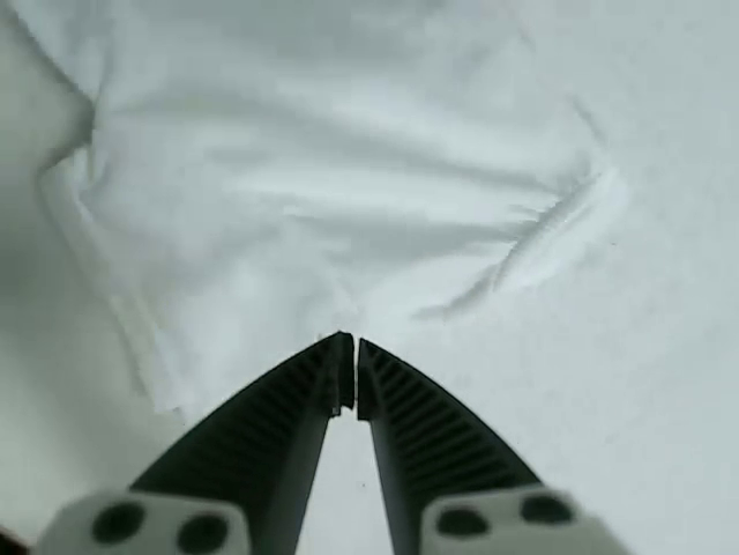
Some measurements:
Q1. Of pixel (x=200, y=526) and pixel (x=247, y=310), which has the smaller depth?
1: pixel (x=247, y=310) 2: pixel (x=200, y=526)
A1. 2

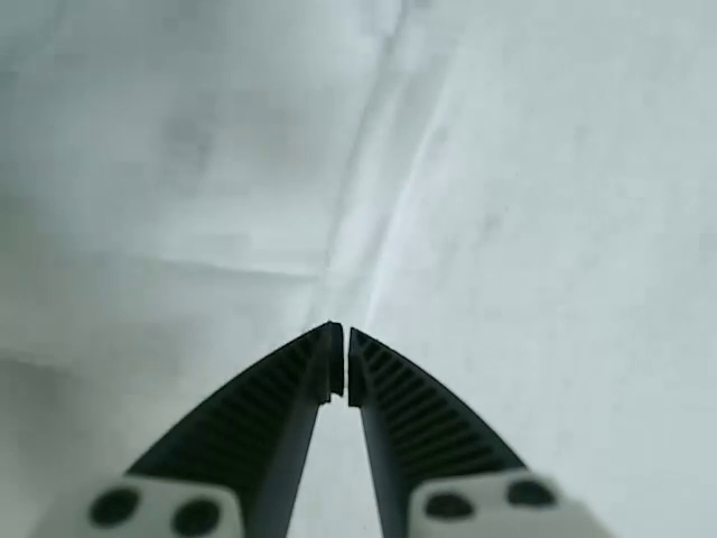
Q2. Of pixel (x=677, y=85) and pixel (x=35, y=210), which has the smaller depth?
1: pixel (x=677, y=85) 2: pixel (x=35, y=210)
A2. 1

